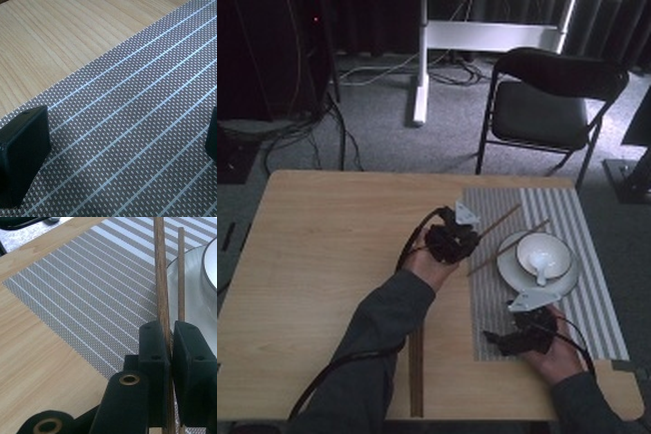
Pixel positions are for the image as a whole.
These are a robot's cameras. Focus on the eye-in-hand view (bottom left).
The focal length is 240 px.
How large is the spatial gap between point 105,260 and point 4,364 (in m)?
0.176

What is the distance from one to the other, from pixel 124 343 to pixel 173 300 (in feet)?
0.228

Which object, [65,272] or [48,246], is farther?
[48,246]

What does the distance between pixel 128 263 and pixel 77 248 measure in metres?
0.081

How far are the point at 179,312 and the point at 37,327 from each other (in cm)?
15.6

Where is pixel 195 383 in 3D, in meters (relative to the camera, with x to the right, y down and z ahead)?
(0.028, 0.019, 0.074)

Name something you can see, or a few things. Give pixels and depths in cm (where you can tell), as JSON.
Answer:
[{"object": "striped placemat", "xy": [92, 295], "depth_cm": 29.7}, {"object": "wooden chopstick", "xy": [159, 267]}]

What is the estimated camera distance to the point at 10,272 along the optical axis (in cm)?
34.2

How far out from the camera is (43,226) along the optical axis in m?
1.465

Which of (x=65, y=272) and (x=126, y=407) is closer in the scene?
(x=126, y=407)

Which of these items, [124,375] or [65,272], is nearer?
[124,375]

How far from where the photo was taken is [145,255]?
0.329 meters

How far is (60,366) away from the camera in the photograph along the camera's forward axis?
247mm

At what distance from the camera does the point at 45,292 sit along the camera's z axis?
0.311 meters

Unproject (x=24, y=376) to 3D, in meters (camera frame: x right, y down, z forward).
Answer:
(-0.079, 0.050, 0.247)

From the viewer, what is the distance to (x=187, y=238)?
1.117 feet

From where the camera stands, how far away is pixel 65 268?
1.090 ft

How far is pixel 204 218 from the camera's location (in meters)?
0.365
